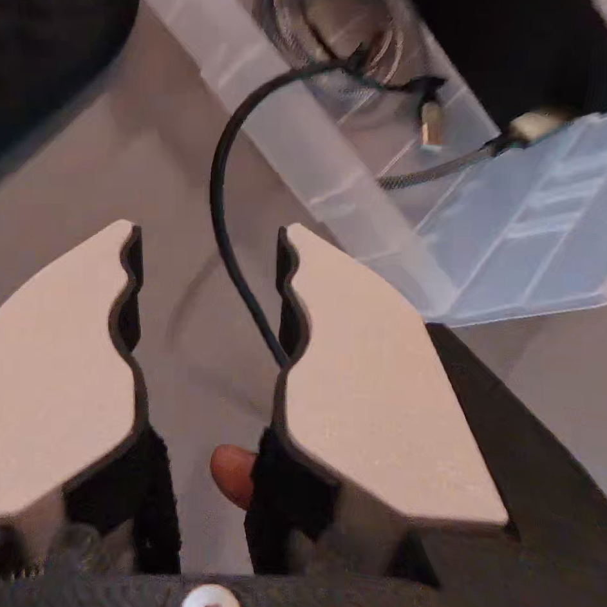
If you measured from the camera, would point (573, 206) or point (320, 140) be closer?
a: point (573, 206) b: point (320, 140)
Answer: b: point (320, 140)
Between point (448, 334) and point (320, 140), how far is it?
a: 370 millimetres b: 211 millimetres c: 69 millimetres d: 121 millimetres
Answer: d: 121 millimetres
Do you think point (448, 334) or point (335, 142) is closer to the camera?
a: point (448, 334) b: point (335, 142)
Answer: a: point (448, 334)
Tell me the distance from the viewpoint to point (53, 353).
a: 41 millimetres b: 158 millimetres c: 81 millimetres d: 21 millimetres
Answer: c: 81 millimetres
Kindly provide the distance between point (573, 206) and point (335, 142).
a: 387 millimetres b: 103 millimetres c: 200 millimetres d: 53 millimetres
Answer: b: 103 millimetres
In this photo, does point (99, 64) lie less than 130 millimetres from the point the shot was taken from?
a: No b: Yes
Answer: a: No
